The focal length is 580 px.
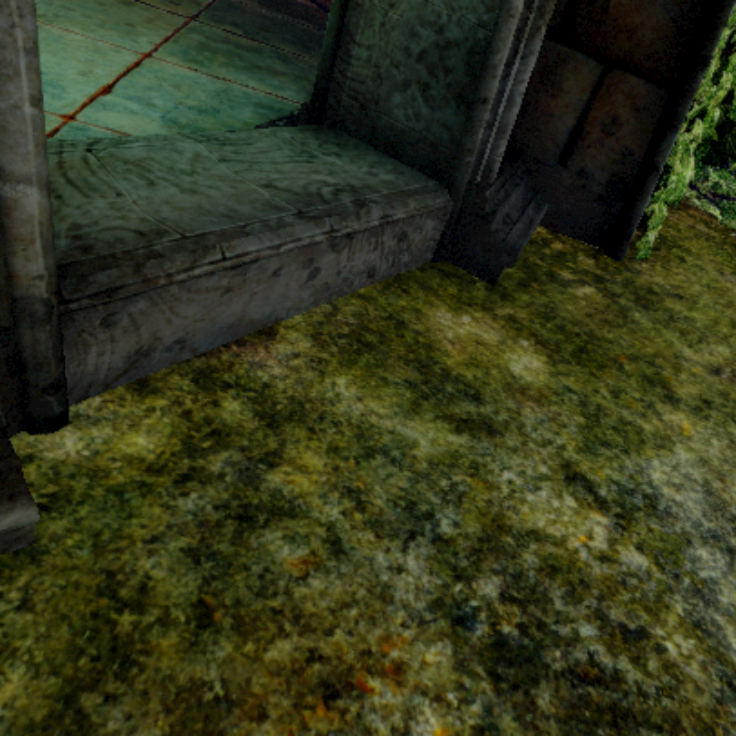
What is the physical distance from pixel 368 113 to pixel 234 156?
0.70 m

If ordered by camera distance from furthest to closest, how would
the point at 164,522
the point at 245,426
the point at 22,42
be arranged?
the point at 245,426 → the point at 164,522 → the point at 22,42

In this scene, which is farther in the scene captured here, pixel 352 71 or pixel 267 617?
pixel 352 71

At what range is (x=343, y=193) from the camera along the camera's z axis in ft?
6.61

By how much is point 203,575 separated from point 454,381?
3.31 feet

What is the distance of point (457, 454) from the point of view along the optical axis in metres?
1.65

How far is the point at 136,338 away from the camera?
1.46 m

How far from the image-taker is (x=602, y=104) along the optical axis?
2.75 metres

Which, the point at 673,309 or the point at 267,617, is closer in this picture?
the point at 267,617

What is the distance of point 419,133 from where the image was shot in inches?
91.3

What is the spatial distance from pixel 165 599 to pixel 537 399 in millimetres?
1304

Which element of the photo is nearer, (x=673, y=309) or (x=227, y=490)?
(x=227, y=490)

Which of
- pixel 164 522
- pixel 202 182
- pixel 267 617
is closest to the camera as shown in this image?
pixel 267 617

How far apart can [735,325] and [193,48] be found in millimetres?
3523

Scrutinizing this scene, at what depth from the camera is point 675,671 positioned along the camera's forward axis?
4.14 ft

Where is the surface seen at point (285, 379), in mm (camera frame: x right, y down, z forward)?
(-230, 32, 1701)

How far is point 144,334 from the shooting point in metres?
1.47

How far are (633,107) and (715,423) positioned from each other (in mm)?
1603

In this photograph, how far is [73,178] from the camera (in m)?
1.59

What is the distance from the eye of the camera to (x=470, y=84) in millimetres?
2134

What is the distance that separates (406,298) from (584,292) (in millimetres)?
998

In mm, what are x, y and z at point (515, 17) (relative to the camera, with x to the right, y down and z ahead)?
(516, -1216, 1949)

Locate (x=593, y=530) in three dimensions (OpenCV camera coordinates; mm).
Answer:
(625, 445, 1553)
